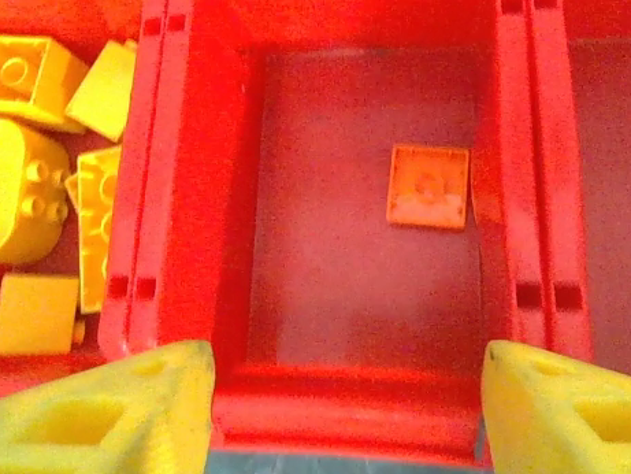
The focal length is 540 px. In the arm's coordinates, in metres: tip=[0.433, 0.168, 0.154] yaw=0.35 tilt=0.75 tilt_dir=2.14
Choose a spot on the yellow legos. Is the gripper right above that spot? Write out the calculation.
Yellow legos: at (19, 191)
Where the gripper would land: (411, 337)
Error right in the image ≈ -0.164 m
Error up in the image ≈ 0.060 m
Image right, in the arm's axes = (cos(yaw), sin(yaw)) = (cos(0.35), sin(0.35)) = (0.939, 0.343)
Image up, in the arm's axes = (-sin(yaw), cos(yaw)) = (-0.343, 0.939)
Move = error right · image right + error up · image up = -0.164 · (0.939, 0.343) + 0.060 · (-0.343, 0.939) = (-0.175, 0.000) m
Goal = tip + move = (0.433, 0.168) + (-0.175, 0.000) = (0.258, 0.168) m
Length of the move = √((-0.175)² + 0.000²) = 0.175 m
Lined up (within 0.02 m)? 0.175 ≥ 0.02, so no
